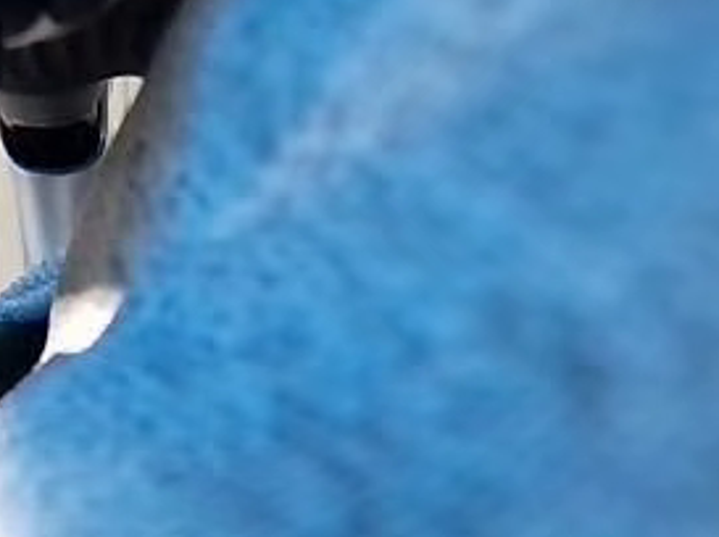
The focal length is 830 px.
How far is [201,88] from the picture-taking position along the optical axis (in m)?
0.071

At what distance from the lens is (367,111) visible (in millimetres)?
66

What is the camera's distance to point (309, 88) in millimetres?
68

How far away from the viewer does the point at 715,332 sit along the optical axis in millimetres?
55

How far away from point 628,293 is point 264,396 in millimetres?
25

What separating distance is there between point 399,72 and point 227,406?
0.028 m

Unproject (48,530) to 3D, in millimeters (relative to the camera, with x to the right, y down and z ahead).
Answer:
(-23, 19, 57)

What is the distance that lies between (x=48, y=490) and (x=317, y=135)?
3.5 centimetres

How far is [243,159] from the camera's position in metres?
0.069

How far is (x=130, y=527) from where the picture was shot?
5.6cm

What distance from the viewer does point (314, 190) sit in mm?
66

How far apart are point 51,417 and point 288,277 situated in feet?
0.073

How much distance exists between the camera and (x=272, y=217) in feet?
0.220

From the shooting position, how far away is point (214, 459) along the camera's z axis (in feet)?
0.195

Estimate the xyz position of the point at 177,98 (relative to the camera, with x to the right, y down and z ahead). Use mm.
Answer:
(-16, -15, 72)

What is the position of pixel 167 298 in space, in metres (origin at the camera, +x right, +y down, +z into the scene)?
(-0.016, 0.002, 0.068)

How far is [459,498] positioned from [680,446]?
13 millimetres

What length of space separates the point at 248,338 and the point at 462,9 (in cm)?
2.8
